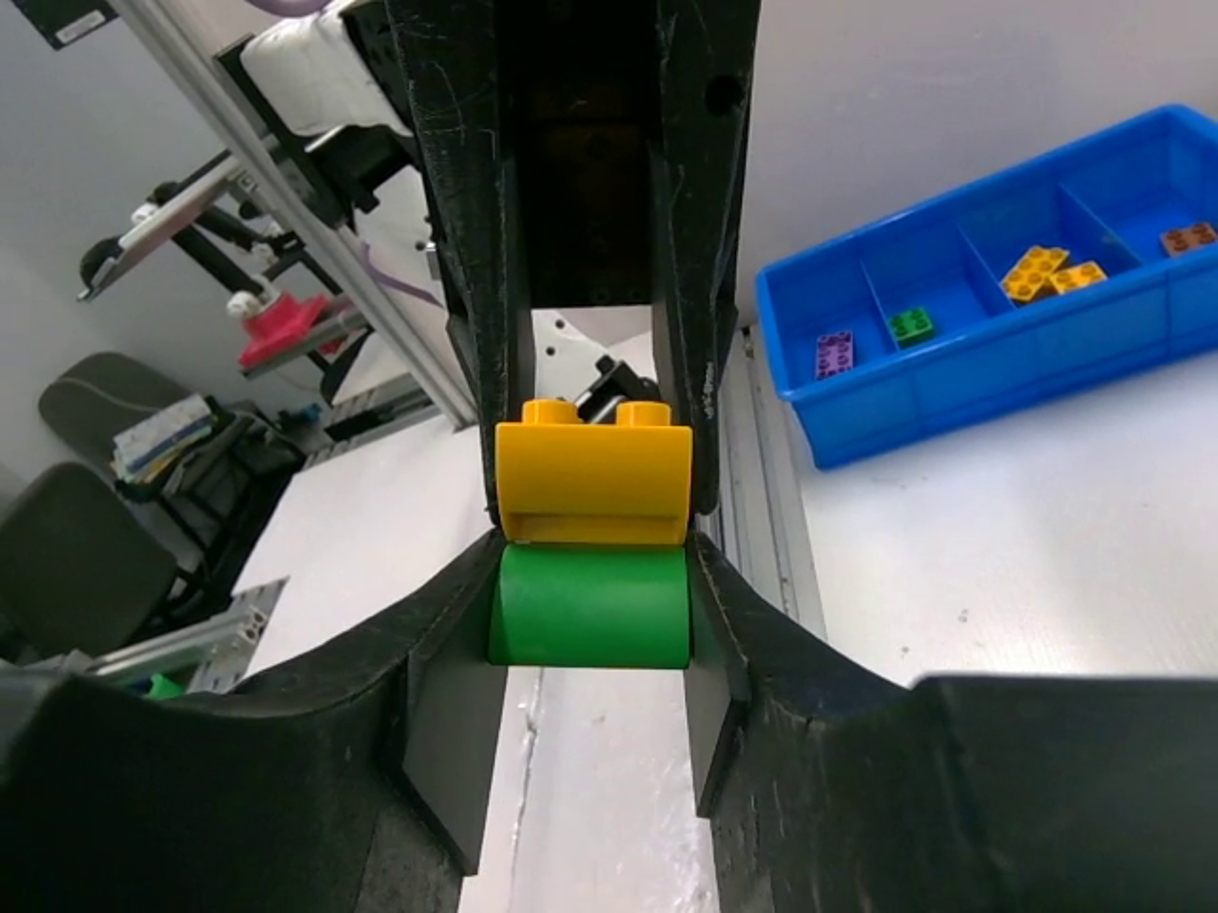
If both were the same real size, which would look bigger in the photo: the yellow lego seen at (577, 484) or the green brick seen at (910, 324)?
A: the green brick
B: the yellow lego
B
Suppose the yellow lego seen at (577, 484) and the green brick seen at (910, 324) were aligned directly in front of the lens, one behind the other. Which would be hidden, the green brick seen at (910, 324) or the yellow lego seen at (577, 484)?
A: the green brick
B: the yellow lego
A
